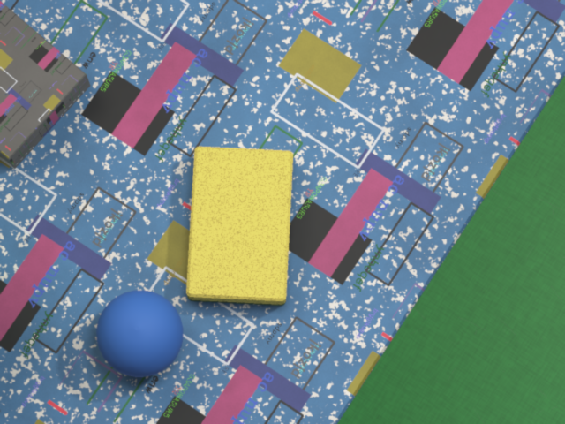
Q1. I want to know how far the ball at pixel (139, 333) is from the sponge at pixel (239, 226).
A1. 0.11 m

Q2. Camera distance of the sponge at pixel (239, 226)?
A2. 1.45 m

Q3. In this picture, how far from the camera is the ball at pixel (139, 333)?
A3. 1.40 m

